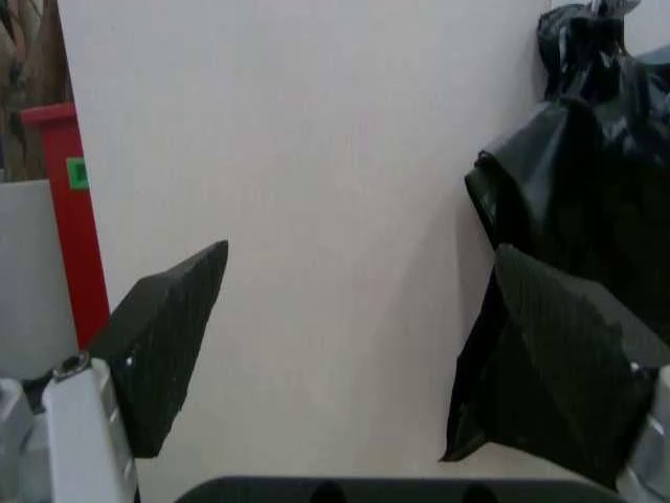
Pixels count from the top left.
[request] Give the depth of pixel column 276, row 151 relative to the camera.
[reply] Around 42.5 centimetres
[request] Please compute the straight-line distance between pixel column 276, row 151 and pixel column 541, row 55.
[reply] Around 32.4 centimetres
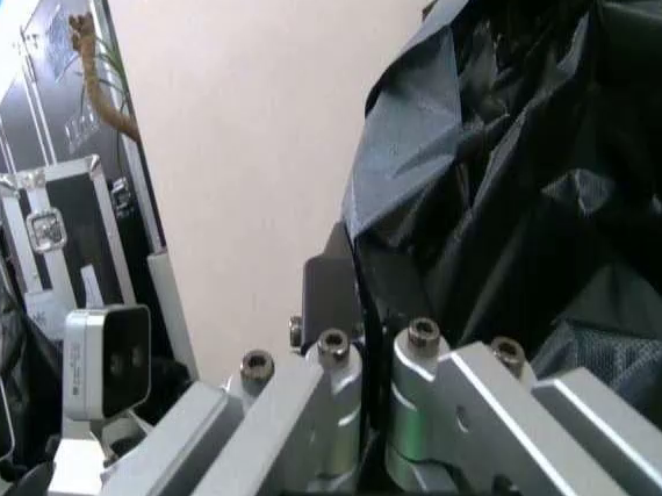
[request] Give the depth of pixel column 81, row 392 relative to the camera.
[reply] Around 18.3 centimetres
[request] Please compute the straight-line distance between pixel column 180, row 21 and pixel column 143, row 69.
[reply] Around 12.5 centimetres
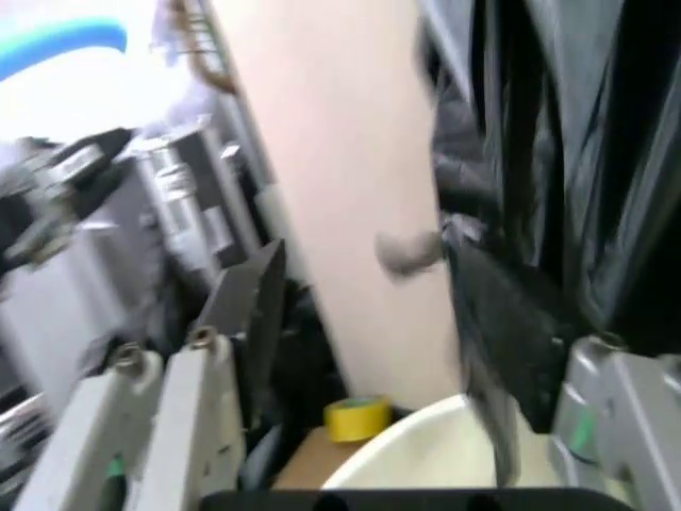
[request] Give the depth of pixel column 148, row 155 relative to the camera.
[reply] Around 106.2 centimetres
[request] Please compute the straight-line distance between pixel column 148, row 155 and pixel column 402, row 48.
[reply] Around 91.6 centimetres
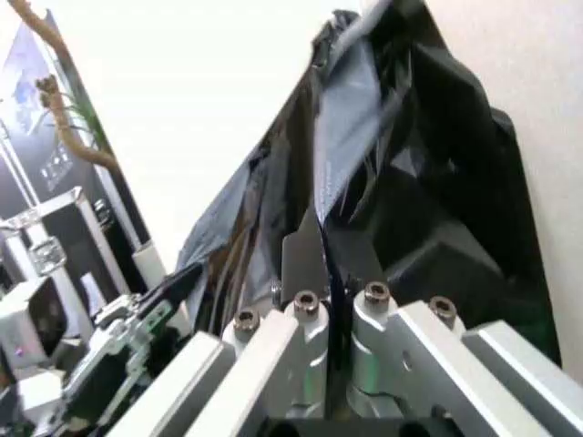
[request] Give the depth of pixel column 197, row 147 relative to the camera.
[reply] Around 58.5 centimetres
[request] Please compute the straight-line distance between pixel column 100, row 210 and pixel column 169, row 296.
[reply] Around 129.3 centimetres
